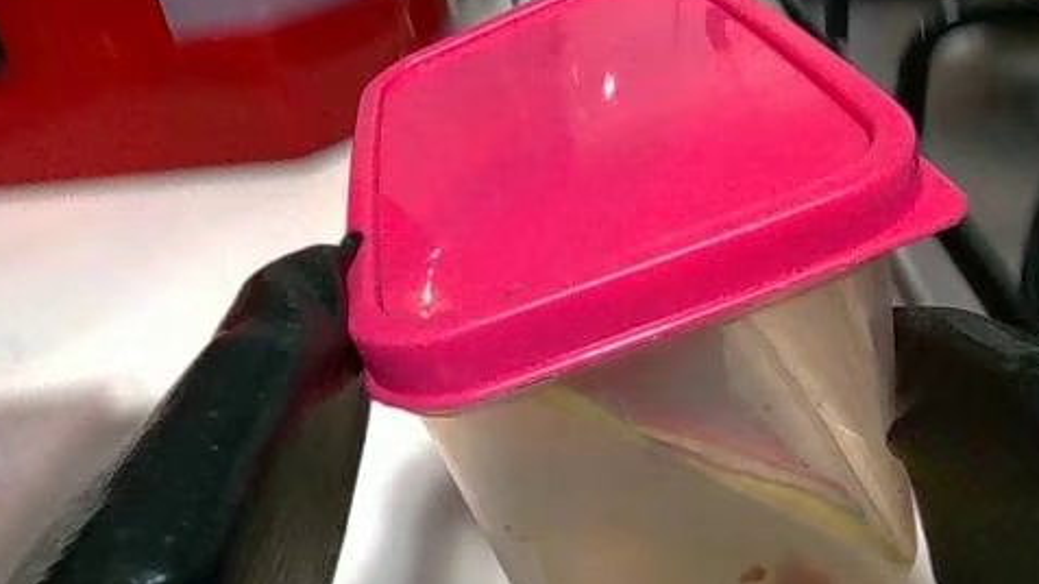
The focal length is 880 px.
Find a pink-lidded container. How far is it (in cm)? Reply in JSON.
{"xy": [632, 201], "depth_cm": 9.4}
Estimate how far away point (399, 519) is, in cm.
16.0
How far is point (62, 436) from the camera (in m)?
0.173
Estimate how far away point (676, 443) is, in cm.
9.7
